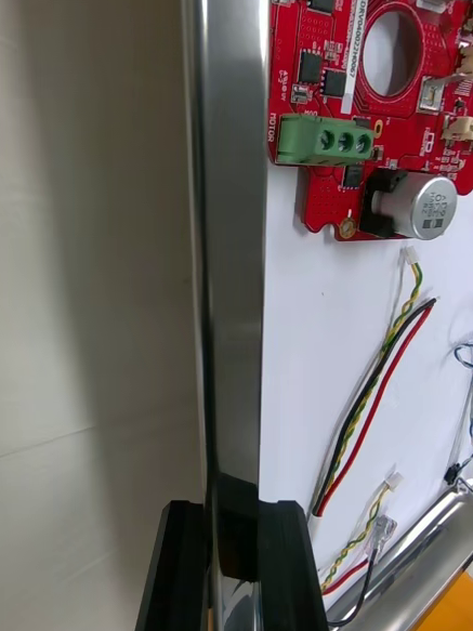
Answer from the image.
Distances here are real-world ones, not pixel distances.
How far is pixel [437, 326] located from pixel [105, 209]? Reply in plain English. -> The estimated distance from pixel [105, 209] to pixel [437, 326] is 7.2 inches.
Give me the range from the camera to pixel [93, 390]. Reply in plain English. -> The depth of pixel [93, 390] is 4.9 inches.
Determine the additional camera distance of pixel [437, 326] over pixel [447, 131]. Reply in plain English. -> Along the optical axis, pixel [437, 326] is offset behind pixel [447, 131] by 2.5 inches.
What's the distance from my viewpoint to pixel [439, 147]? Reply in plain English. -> Looking through the camera, pixel [439, 147] is about 6.4 inches away.
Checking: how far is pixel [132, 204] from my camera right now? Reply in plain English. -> The distance from the camera to pixel [132, 204] is 4.3 inches.
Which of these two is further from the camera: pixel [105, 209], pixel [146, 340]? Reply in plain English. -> Checking pixel [105, 209] against pixel [146, 340], the farther from the camera turns out to be pixel [146, 340].
